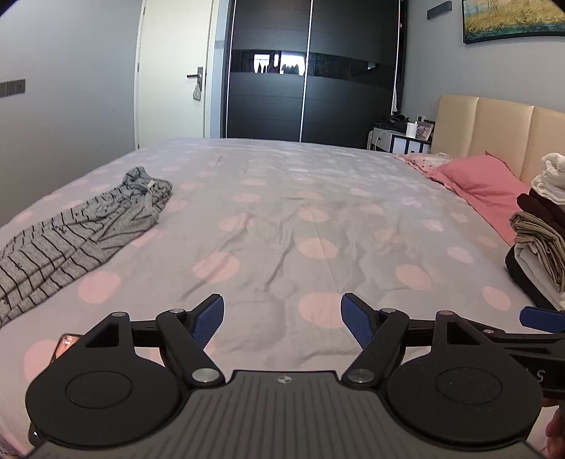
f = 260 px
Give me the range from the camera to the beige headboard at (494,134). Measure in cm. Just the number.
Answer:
99.6
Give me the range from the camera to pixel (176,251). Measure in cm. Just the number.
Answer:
41.4
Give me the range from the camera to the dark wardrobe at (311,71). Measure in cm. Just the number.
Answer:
216.6
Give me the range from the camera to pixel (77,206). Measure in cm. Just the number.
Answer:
45.6
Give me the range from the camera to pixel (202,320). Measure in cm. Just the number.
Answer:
10.4
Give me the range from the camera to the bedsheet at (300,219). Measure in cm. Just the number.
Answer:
56.5
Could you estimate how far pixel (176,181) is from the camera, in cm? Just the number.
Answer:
74.6
